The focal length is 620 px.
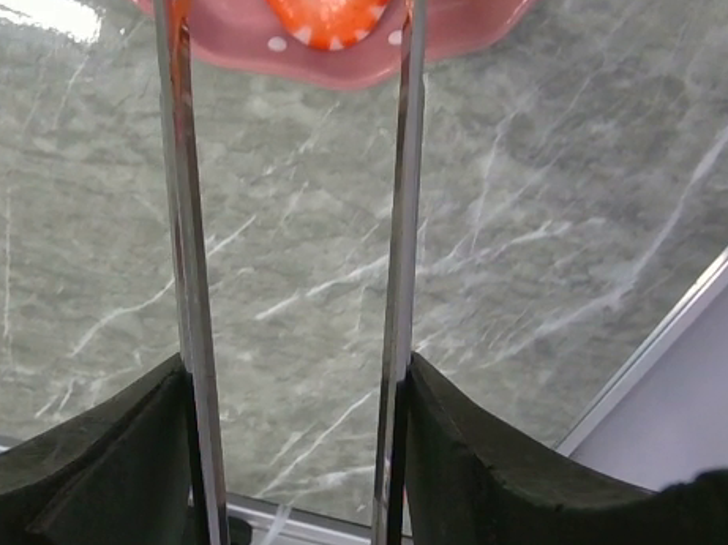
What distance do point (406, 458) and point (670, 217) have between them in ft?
0.709

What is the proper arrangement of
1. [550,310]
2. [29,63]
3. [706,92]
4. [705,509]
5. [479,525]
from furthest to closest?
1. [550,310]
2. [706,92]
3. [29,63]
4. [479,525]
5. [705,509]

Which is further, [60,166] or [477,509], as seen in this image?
[60,166]

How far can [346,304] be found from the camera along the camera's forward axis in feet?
1.005

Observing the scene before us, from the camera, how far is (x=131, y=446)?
91 millimetres

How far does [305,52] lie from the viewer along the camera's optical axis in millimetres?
224

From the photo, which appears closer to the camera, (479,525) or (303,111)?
(479,525)

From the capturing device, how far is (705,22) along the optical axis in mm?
243

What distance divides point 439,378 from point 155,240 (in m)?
0.197

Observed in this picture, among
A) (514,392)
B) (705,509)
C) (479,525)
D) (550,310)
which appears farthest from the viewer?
(514,392)

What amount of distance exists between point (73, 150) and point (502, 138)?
0.593 feet

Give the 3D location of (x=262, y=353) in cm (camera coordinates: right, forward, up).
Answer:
(-5.3, 32.1, -4.2)

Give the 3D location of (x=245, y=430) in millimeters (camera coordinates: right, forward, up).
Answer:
(-69, 353, -91)

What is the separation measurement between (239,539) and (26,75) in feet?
1.002

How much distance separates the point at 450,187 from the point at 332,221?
0.054 m

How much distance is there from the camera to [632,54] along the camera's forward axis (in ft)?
0.813

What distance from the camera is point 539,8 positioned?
0.775 ft

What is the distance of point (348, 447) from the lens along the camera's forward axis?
0.364 metres

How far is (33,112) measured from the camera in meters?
0.245

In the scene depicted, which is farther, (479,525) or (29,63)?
(29,63)

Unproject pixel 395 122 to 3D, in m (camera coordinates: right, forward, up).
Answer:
(0.012, 0.257, 0.061)

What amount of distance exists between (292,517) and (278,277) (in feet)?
0.617

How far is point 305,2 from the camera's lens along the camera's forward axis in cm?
21.3
